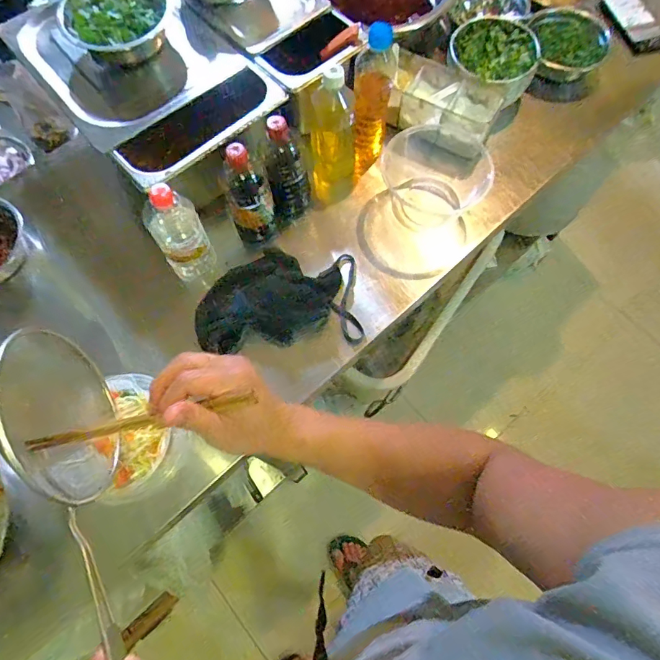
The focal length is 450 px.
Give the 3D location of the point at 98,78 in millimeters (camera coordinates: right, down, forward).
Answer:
(-358, -390, 704)

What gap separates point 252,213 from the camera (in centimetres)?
68.4

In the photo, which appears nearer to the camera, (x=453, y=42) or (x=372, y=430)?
(x=372, y=430)

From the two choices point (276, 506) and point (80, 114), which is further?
point (276, 506)

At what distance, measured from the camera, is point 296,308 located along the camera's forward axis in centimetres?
70.1

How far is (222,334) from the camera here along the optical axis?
68.5 centimetres

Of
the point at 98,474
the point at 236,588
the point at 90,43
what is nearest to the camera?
the point at 98,474

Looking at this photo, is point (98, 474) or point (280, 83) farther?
point (280, 83)

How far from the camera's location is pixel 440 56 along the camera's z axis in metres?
0.888

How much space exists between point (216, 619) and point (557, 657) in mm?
1235

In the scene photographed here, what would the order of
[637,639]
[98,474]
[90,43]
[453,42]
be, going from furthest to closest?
[453,42] > [90,43] > [98,474] > [637,639]

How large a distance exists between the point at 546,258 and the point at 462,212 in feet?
3.190

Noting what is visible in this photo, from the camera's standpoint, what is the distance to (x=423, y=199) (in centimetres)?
78.9

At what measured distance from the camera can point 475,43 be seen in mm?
818

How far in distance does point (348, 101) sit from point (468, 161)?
0.226 meters

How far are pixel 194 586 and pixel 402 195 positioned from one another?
0.880 metres

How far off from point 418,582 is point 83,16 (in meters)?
0.934

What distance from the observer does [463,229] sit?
0.777 metres

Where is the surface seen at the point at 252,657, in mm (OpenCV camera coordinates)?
(-207, 874, 1214)

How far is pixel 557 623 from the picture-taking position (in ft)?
0.774

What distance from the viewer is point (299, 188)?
71.9 centimetres

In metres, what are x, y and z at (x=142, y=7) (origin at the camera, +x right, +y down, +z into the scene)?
(-0.290, -0.502, 0.706)

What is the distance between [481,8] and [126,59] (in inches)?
27.21
